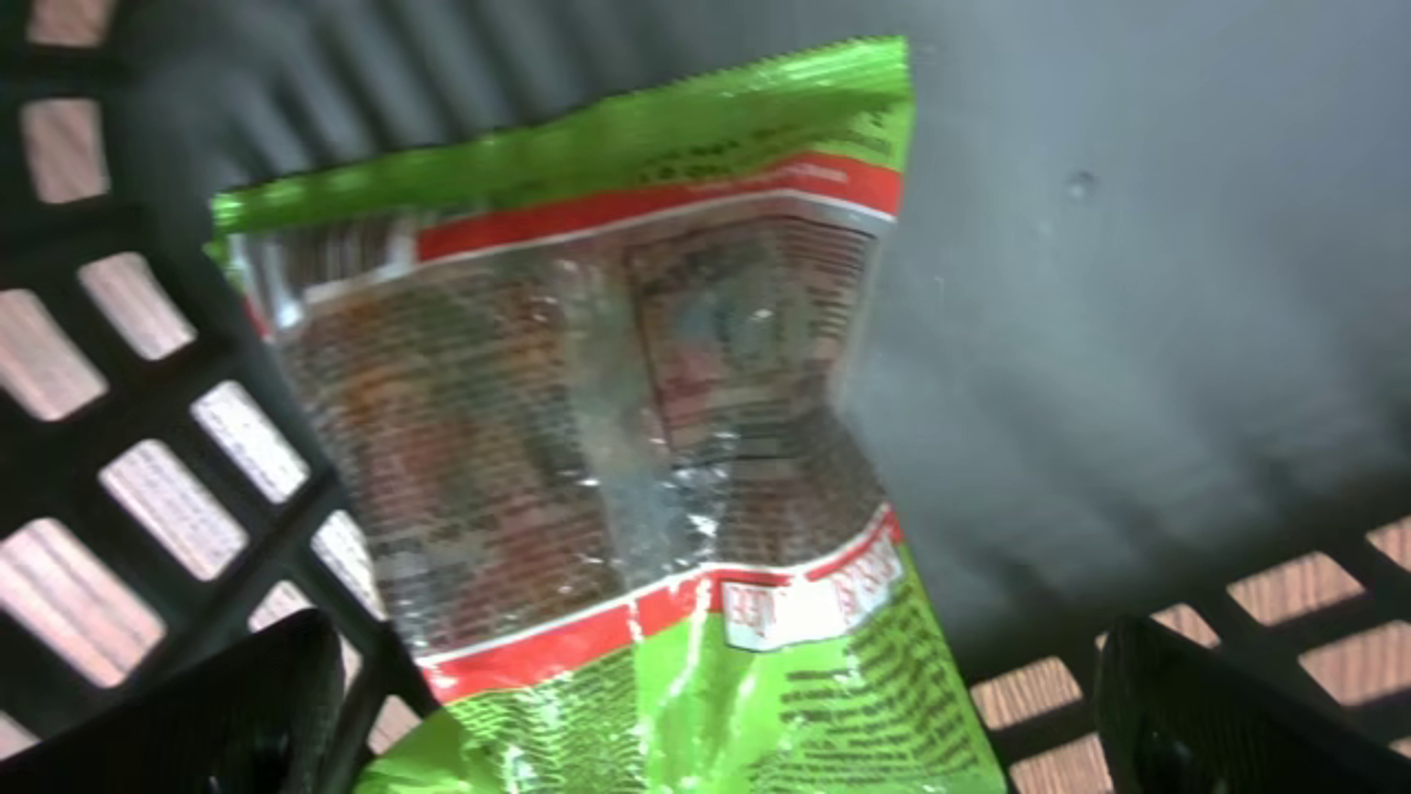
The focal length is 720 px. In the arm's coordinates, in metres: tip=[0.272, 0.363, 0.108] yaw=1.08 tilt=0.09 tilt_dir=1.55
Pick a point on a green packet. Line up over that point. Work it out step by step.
Green packet: pixel (713, 190)
Where the gripper would land: (687, 506)
Error right in the picture ≈ 0.005 m
Error up in the picture ≈ 0.052 m
Picture right, in the arm's axes = (cos(yaw), sin(yaw)) = (cos(1.08), sin(1.08)) = (0.471, 0.882)
Picture up, in the arm's axes = (-sin(yaw), cos(yaw)) = (-0.882, 0.471)
Move = error right × picture right + error up × picture up = 0.005 × (0.471, 0.882) + 0.052 × (-0.882, 0.471) = (-0.044, 0.029) m
Target = tip + move = (0.272, 0.363) + (-0.044, 0.029) = (0.228, 0.392) m
Distance to move = √((-0.044)² + 0.029²) = 0.053 m
Already lined up (within 0.02 m)? 0.053 ≥ 0.02, so no
